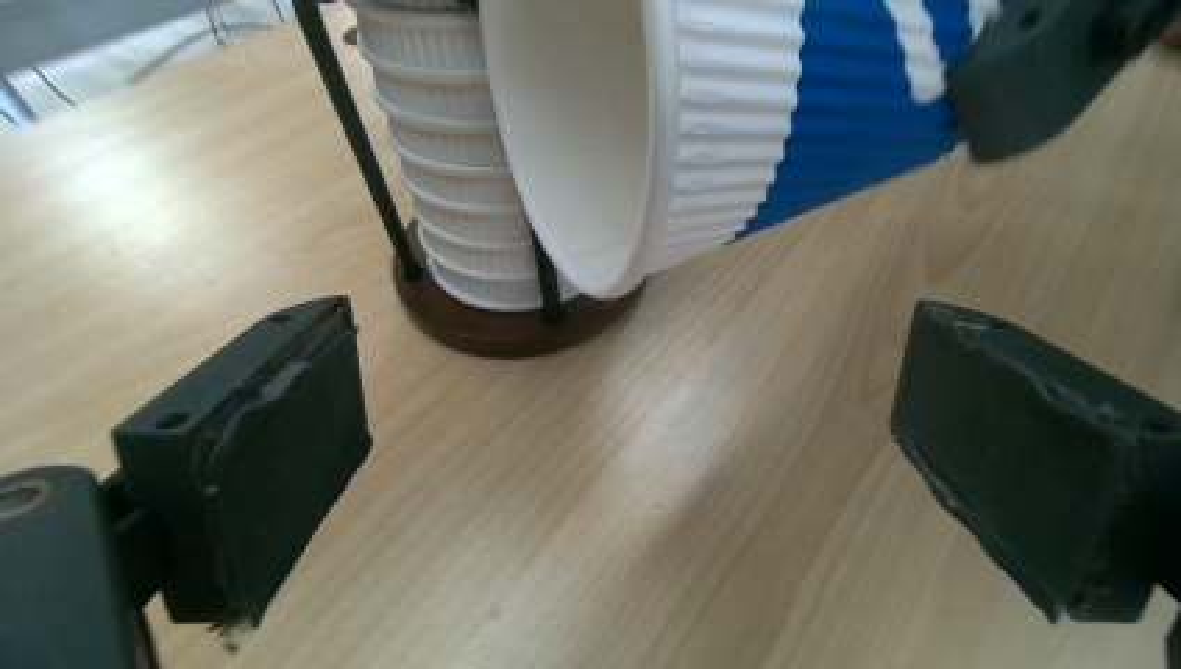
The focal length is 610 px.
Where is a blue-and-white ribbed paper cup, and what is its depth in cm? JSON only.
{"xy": [703, 115], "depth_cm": 8.2}
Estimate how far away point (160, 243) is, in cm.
28.9
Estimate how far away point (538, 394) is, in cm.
21.8
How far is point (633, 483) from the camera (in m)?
0.193
